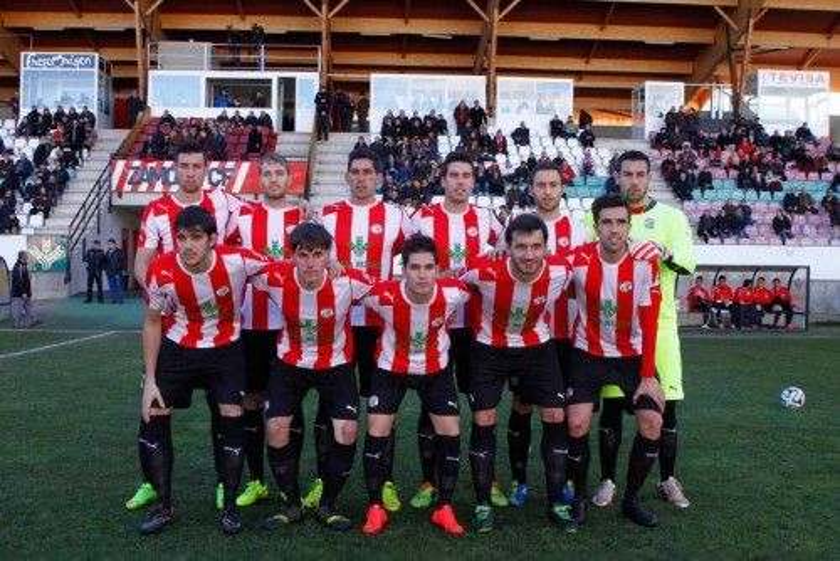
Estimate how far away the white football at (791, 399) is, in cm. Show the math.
Edge pixels: (779, 397), (805, 397)
Actual size ≈ 23.9 cm
Apparent size = 805 − 779 = 26 px
Focal length ≈ 940 px
Depth = focal length × actual size / apparent size = 940 × 23.9 / 26 = 864.1 cm
